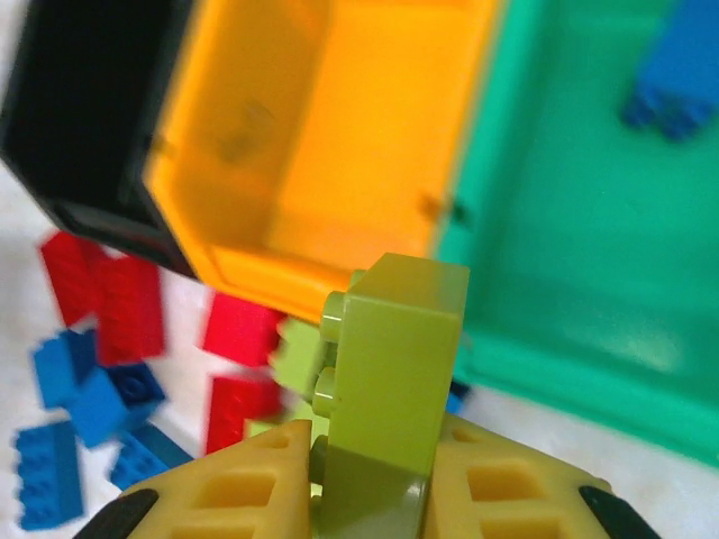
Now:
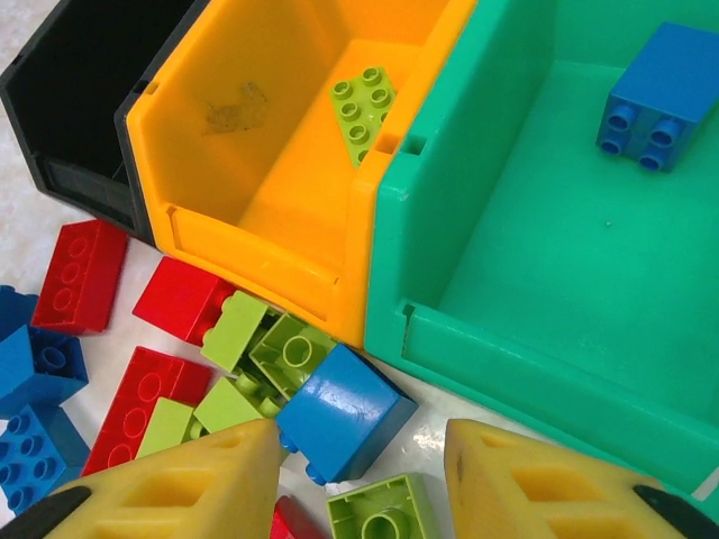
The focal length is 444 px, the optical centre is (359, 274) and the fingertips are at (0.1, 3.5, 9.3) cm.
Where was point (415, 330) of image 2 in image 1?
[476, 356]
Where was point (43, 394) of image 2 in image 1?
[137, 421]
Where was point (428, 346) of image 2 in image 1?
[489, 364]
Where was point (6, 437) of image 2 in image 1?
[120, 462]
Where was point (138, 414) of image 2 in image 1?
[231, 433]
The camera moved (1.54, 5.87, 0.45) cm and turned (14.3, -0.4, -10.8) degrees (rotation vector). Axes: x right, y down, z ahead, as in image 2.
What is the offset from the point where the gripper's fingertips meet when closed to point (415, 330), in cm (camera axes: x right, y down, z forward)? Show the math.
Match in image 1: (476, 356)
Lens distortion: small
Corrected for the turn = (476, 356) rotated by (-14.3, 0.4, 10.8) degrees = (460, 502)
Parallax in y = 502 - 330 = 172 px
Pixels from centre = 502 - 274 = 228 px
Depth = (focal length * move down - pixels from centre * move ahead) / parallax = (444 * 5.87 - 228 * 0.45) / 172 = (2606.28 - 102.6) / 172 = 2503.68 / 172 = 14.6 cm
Right of the camera = (x - centre x) * depth / focal length = (415 - 359) * 14.6 / 444 = 1.8 cm
Down from the camera = (y - centre y) * depth / focal length = (330 - 274) * 14.6 / 444 = 1.8 cm
Offset = (right, down, depth) - fingertips = (1.8, 1.8, 14.6) - (0.1, 3.5, 9.3) = (1.7, -1.7, 5.3) cm
Between the fingers? no
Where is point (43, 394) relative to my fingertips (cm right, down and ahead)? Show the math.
Match in image 1: (137, 421)
Lens distortion: small
Corrected for the turn = (137, 421) rotated by (-14.3, 0.4, 10.8) degrees = (79, 505)
Parallax in y = 505 - 394 = 111 px
Pixels from centre = 505 - 274 = 231 px
Depth = (focal length * move down - pixels from centre * move ahead) / parallax = (444 * 5.87 - 231 * 0.45) / 111 = (2606.28 - 103.95) / 111 = 2502.33 / 111 = 22.5 cm
Right of the camera: about -16.3 cm
Down from the camera: about 6.2 cm
Offset = (right, down, depth) - fingertips = (-16.3, 6.2, 22.5) - (0.1, 3.5, 9.3) = (-16.4, 2.7, 13.2) cm
Between the fingers? no
